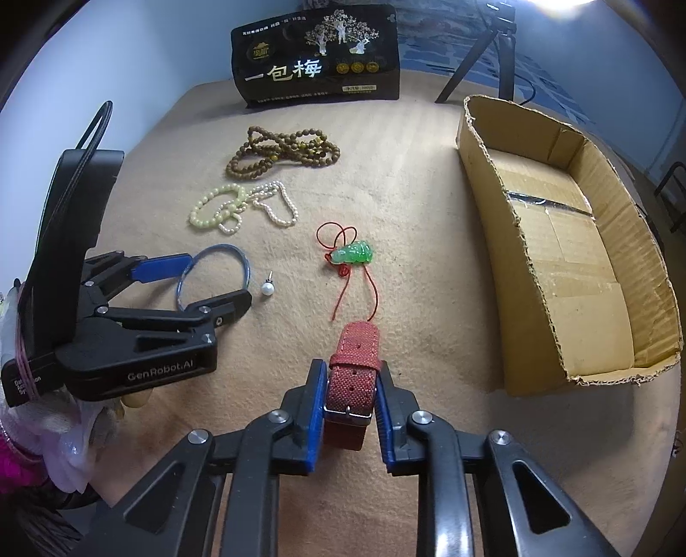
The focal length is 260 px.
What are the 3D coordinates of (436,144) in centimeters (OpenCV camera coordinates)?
(9.8, -16.5, 23.7)

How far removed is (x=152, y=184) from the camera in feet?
0.881

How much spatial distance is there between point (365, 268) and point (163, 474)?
16.3 cm

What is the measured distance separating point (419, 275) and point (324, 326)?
0.237 feet

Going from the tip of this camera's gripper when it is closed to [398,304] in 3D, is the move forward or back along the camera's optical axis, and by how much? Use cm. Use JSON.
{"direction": "forward", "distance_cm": 3.8}

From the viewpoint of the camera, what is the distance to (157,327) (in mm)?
111

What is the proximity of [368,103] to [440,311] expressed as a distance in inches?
12.01

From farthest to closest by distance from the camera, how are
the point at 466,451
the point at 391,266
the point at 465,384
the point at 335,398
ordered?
the point at 391,266 → the point at 465,384 → the point at 335,398 → the point at 466,451

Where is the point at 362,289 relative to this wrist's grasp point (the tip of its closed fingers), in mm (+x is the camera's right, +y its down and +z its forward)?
(11, -42, 44)

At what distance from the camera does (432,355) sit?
5.97 inches

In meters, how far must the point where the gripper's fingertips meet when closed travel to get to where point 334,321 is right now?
0.044

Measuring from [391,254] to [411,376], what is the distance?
85 millimetres

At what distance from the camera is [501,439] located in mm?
62

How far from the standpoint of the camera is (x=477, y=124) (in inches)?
8.00

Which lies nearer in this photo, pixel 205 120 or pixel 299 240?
pixel 299 240

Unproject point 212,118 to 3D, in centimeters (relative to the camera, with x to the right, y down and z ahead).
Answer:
(-22.5, -30.3, 32.7)

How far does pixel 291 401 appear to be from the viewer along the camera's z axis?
89 mm

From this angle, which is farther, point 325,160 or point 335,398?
point 325,160

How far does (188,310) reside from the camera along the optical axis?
5.07 inches

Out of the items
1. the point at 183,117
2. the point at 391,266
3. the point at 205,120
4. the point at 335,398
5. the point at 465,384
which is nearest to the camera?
the point at 335,398

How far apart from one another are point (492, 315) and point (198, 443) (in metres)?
0.174

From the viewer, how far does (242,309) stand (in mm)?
172

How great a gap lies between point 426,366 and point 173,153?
43.1 centimetres

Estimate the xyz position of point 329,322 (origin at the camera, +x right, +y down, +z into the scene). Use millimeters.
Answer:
(-10, 16, 167)

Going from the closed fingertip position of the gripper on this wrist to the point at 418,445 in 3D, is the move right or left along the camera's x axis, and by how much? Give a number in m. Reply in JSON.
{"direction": "right", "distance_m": 0.021}

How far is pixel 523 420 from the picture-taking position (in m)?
0.127
